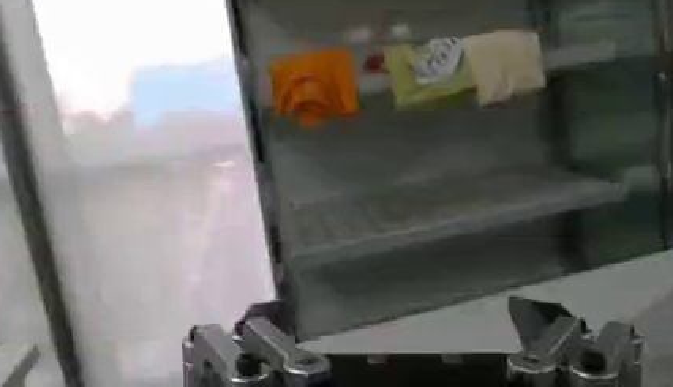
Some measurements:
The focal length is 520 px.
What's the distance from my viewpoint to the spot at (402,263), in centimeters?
160.5 cm
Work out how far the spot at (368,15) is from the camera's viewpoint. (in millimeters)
1516 mm
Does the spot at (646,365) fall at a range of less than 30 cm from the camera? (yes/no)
no
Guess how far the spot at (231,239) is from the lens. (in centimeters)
175.2 cm
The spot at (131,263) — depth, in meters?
1.735 m
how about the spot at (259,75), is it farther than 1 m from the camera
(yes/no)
yes
